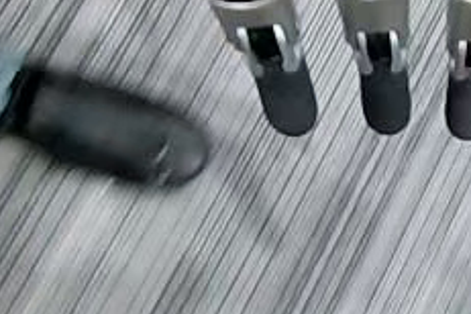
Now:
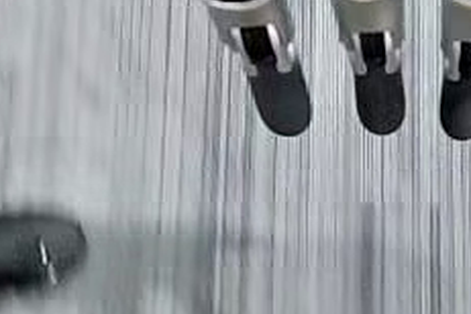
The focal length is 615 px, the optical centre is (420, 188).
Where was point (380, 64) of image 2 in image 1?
on the gripper
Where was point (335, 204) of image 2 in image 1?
out of view
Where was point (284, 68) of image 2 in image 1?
on the gripper
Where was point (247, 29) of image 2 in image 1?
on the gripper
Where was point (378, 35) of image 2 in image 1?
on the gripper
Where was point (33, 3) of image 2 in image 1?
out of view
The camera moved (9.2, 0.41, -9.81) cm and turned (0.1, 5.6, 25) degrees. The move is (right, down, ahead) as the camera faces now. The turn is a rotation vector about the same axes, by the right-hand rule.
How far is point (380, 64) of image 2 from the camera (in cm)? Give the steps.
In image 1: it moves with the camera, so can't triangulate
Depth ≈ 16.2 cm
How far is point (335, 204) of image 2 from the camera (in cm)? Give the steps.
In image 1: out of view, so can't triangulate
Depth ≈ 59.5 cm
